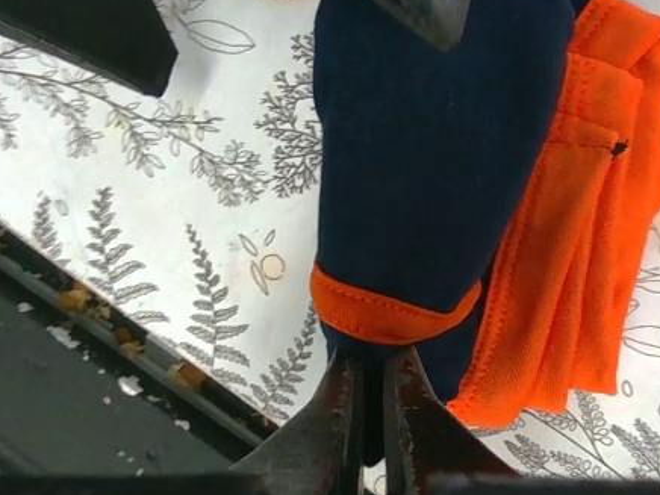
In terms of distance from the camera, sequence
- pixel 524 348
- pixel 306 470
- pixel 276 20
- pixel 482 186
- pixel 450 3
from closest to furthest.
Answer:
1. pixel 306 470
2. pixel 450 3
3. pixel 482 186
4. pixel 524 348
5. pixel 276 20

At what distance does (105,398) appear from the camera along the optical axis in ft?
0.670

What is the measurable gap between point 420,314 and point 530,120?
4.3 cm

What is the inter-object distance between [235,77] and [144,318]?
76 millimetres

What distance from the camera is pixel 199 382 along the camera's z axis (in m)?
0.201

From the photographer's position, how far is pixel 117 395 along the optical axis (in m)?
0.203

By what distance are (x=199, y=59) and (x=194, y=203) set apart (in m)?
0.042

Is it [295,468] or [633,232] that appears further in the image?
[633,232]

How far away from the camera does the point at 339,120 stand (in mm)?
124

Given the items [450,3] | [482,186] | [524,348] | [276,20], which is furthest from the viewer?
[276,20]

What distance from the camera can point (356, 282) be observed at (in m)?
0.130

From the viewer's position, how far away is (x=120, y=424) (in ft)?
0.668

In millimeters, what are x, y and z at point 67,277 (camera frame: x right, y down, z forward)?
(-80, 10, 208)

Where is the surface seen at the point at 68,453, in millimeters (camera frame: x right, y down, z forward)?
(-81, 65, 208)

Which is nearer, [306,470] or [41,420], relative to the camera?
[306,470]

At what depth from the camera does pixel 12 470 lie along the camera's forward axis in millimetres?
211

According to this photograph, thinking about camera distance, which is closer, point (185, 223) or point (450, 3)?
point (450, 3)

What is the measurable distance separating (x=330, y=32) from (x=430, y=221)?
0.039 metres

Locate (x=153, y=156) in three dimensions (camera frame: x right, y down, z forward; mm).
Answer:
(-52, -27, 199)

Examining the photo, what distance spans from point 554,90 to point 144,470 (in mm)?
161

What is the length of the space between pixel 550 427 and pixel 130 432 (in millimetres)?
126

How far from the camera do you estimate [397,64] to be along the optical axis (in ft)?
0.390

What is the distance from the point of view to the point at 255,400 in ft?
0.641
